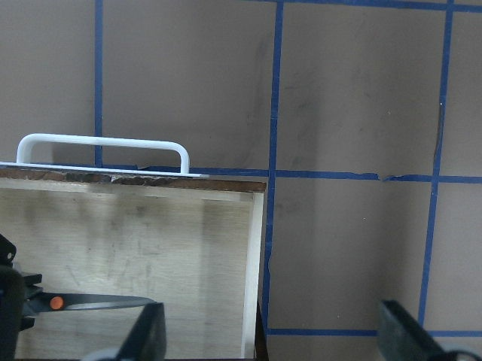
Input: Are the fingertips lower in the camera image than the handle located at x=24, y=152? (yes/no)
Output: Yes.
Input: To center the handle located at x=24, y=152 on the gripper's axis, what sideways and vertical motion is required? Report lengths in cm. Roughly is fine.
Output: 23 centimetres to the left, 7 centimetres up.
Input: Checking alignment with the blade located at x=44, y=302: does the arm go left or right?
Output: Left.
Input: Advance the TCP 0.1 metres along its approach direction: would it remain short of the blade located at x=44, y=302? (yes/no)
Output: Yes.
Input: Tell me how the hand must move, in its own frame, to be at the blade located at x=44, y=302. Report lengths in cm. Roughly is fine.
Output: 18 centimetres to the left, 5 centimetres down, 12 centimetres forward.
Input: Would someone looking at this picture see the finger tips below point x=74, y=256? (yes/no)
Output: Yes.
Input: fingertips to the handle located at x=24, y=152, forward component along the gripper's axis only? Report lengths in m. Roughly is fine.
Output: Approximately 0.19 metres.
